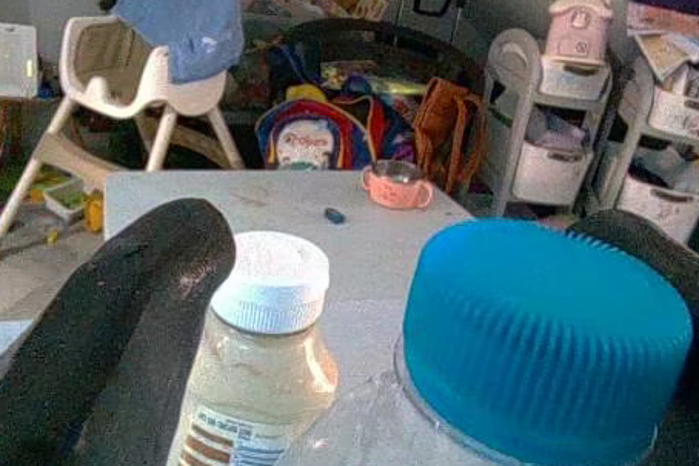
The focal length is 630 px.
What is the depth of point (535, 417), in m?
0.06
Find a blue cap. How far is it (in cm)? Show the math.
Position in the image: (545, 340)
Endpoints: (409, 301), (673, 389)
Apparent size = √((673 - 409)² + (389 - 301)²) = 278 px
Real size ≈ 2.9 cm
Distance from the camera = focal length · real size / apparent size = 630 · 2.9 / 278 = 6.6 cm
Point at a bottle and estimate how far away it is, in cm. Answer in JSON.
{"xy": [478, 460], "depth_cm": 7.0}
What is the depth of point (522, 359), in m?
0.06
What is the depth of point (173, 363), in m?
0.08
